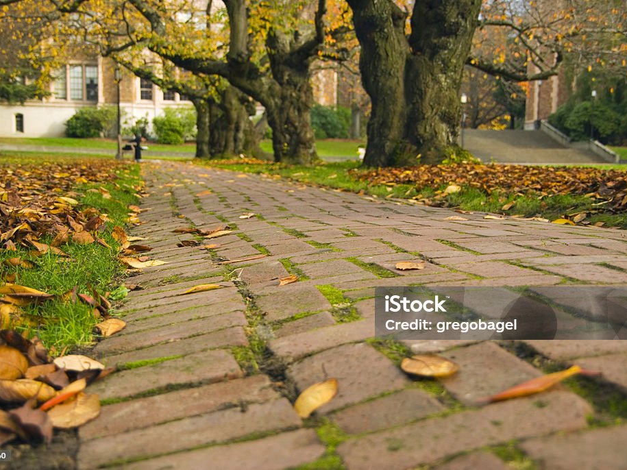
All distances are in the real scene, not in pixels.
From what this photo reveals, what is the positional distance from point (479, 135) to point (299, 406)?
39.3 metres

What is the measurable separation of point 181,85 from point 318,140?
21.9 meters

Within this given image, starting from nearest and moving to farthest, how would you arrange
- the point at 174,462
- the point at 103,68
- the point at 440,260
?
the point at 174,462
the point at 440,260
the point at 103,68

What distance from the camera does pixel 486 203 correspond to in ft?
21.8

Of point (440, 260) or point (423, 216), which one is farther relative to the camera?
point (423, 216)

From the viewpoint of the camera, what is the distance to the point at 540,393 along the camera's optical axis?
4.99 ft

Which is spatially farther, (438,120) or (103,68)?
(103,68)

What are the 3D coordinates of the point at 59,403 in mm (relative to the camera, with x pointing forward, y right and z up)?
(1738, -688, -455)

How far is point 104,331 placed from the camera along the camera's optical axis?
7.85 feet

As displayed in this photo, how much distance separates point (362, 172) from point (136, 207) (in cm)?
522

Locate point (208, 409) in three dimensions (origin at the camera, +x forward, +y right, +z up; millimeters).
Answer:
(1707, -278, -462)

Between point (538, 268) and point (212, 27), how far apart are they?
34.8 metres

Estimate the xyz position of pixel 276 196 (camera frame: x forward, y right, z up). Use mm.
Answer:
(7597, -437, 448)

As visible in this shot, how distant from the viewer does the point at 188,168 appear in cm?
1654

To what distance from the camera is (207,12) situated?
23.8 metres

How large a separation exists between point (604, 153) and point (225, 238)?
3108cm

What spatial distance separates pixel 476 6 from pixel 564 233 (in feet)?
28.1

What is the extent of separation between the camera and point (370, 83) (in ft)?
39.1

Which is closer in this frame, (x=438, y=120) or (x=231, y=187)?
(x=231, y=187)

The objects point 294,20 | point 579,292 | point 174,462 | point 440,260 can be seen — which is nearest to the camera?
point 174,462

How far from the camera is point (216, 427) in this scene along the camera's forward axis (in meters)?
1.60

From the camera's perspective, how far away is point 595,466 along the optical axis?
1.20 m

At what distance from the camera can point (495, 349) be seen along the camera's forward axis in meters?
1.82
